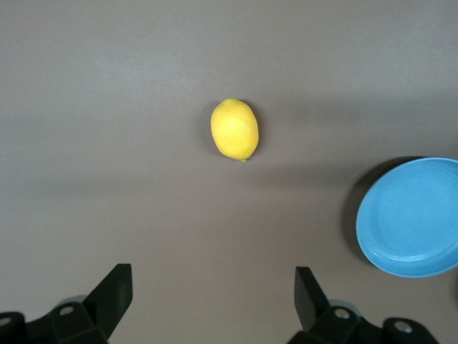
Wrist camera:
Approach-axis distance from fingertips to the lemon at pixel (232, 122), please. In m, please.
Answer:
0.212 meters
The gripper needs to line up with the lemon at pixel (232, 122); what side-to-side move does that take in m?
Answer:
Right: 0.012 meters
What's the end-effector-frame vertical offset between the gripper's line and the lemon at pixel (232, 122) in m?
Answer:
Up: 0.114 meters
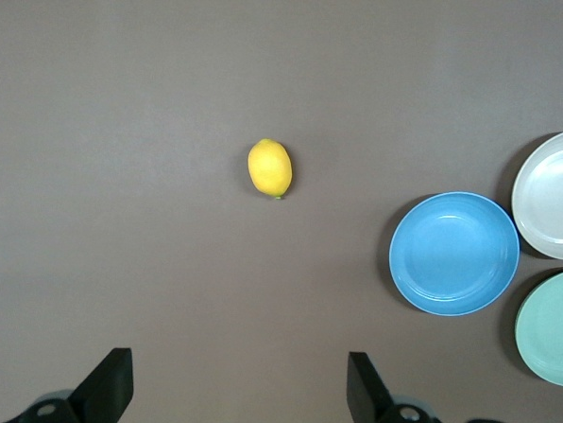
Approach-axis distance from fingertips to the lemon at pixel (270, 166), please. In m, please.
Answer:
0.375 meters
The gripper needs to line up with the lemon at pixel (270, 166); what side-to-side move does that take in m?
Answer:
Right: 0.020 meters
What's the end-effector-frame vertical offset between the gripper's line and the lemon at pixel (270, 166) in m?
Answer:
Up: 0.123 meters
